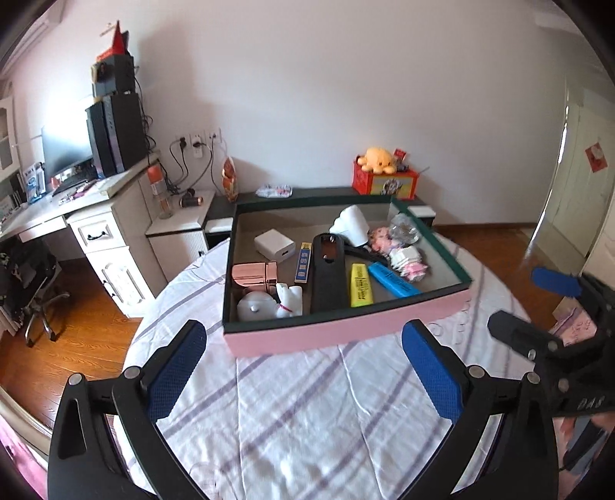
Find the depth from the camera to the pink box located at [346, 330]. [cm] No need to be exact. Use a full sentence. The camera is separated from the pink box located at [346, 330] by 22 centimetres.
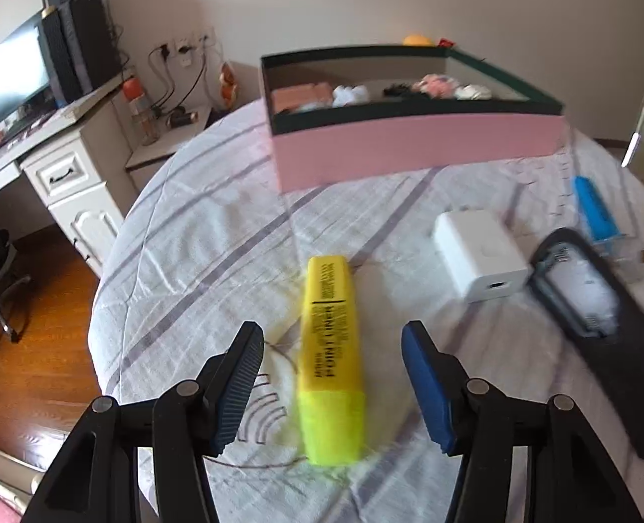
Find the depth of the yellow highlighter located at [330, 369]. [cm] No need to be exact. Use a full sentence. The camera is separated from the yellow highlighter located at [330, 369] by 11 centimetres.
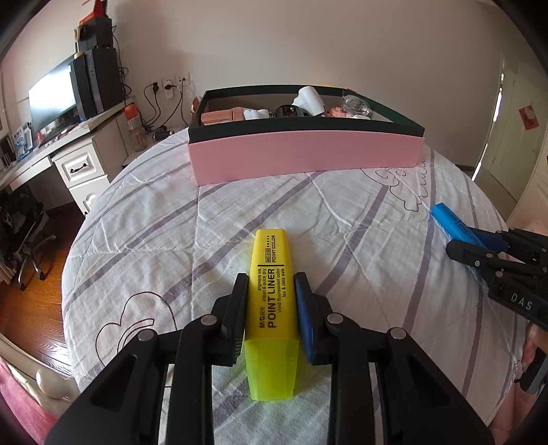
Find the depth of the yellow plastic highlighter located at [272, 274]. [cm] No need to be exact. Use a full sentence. The camera is separated from the yellow plastic highlighter located at [272, 274] by 11 centimetres.
